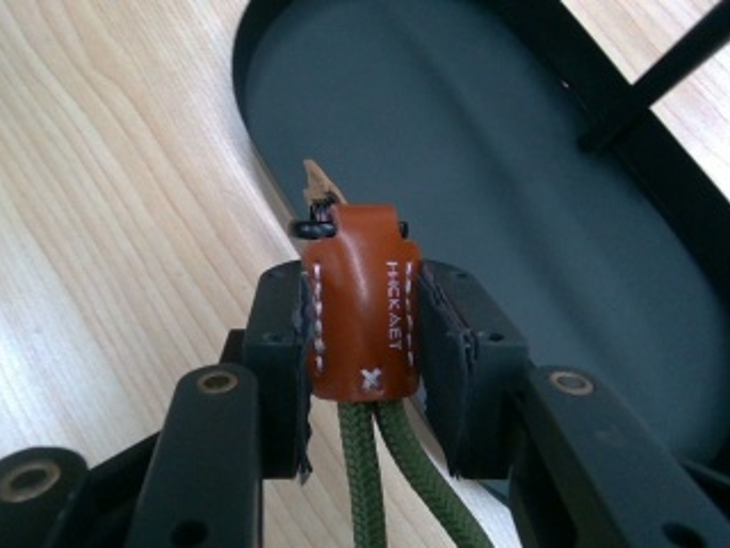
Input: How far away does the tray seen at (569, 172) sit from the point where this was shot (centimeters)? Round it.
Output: about 25 cm
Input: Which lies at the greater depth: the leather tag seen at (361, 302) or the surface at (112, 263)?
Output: the surface at (112, 263)
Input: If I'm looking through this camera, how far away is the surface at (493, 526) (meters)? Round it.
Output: about 0.22 m
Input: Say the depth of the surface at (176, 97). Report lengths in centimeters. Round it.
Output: about 24 cm
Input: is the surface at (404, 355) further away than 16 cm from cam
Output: no
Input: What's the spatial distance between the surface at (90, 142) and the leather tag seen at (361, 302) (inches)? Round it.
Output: about 8 in
